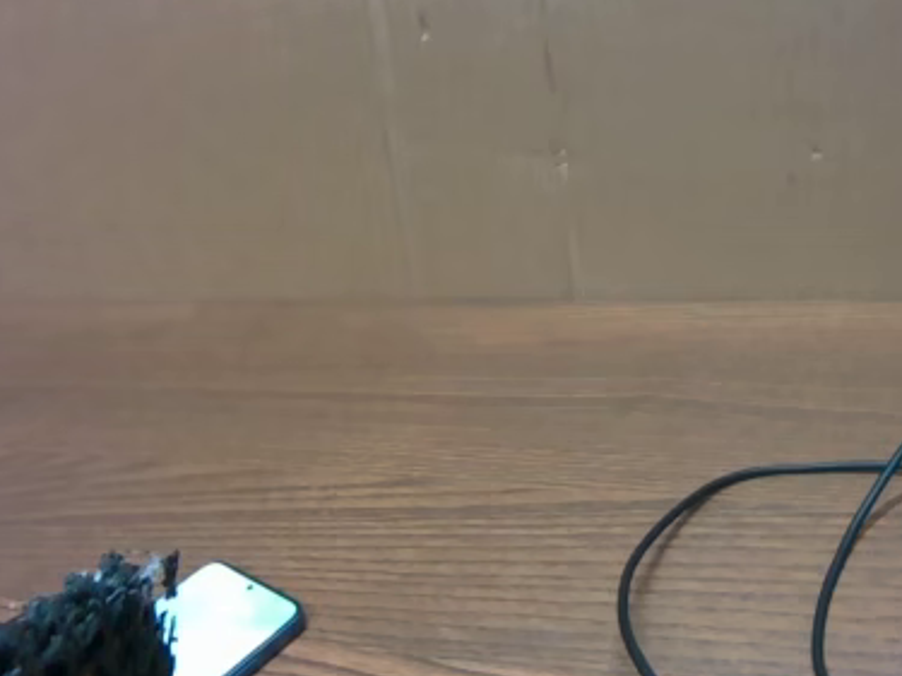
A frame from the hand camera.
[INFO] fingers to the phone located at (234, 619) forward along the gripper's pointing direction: 193 mm.
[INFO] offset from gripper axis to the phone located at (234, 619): 149 mm to the left, 195 mm down.
